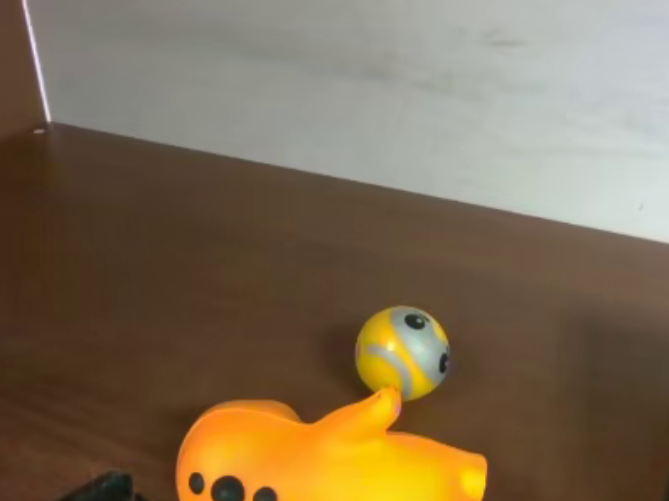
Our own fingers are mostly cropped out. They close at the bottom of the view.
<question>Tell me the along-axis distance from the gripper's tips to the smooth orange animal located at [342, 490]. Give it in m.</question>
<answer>0.090 m.</answer>
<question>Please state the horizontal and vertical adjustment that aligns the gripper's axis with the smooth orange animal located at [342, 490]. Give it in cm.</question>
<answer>2.5 cm to the left / 8.7 cm down.</answer>
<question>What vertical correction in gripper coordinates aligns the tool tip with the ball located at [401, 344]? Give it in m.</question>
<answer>0.083 m down.</answer>
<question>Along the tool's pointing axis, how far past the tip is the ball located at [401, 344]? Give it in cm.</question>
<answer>19.5 cm.</answer>
